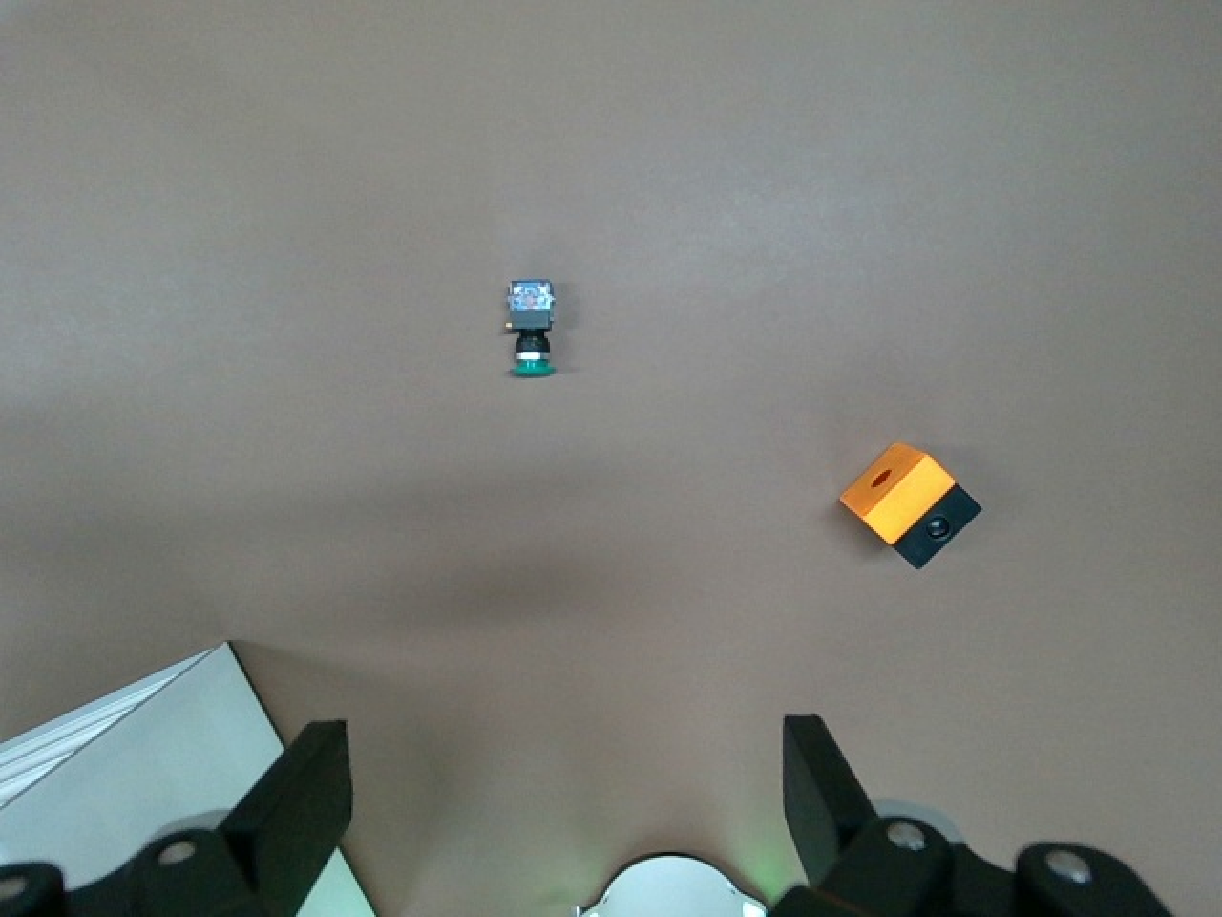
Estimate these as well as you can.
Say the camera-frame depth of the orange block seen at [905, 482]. Around 23.0 inches.
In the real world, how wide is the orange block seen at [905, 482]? Around 2.9 inches across.
